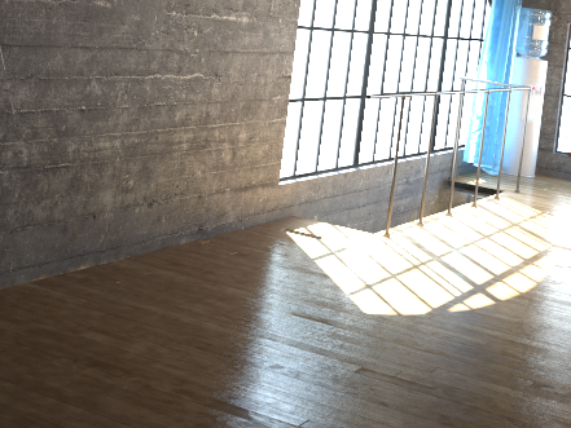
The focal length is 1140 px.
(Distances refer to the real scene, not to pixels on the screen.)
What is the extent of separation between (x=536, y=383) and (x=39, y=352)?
1.83 m

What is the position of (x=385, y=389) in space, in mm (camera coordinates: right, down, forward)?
(340, 593, 4171)

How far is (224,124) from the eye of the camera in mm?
6090

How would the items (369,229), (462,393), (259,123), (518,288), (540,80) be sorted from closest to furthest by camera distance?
(462,393)
(518,288)
(259,123)
(369,229)
(540,80)

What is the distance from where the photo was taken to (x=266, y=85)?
642 cm

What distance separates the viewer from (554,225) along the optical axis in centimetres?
795

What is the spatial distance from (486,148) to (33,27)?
574 cm

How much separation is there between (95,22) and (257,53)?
153cm

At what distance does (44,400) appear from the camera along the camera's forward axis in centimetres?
363

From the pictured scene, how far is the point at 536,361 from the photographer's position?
15.6ft

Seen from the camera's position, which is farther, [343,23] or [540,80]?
[343,23]

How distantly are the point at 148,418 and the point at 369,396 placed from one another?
33.2 inches

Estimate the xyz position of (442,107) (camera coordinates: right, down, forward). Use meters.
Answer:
(2.95, -1.99, 21.71)

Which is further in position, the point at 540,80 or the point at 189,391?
the point at 540,80

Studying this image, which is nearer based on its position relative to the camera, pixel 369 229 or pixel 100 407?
pixel 100 407

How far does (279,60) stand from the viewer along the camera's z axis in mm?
6504

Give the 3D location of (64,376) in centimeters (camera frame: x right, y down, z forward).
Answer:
(-72, 52, 385)

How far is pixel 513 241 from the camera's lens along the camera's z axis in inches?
284

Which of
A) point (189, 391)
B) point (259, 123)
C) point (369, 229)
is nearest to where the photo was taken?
point (189, 391)

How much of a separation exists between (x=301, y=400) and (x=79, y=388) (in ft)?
2.39

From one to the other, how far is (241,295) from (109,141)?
2.95 feet

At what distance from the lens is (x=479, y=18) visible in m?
27.4

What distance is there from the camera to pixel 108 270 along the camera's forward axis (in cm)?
522
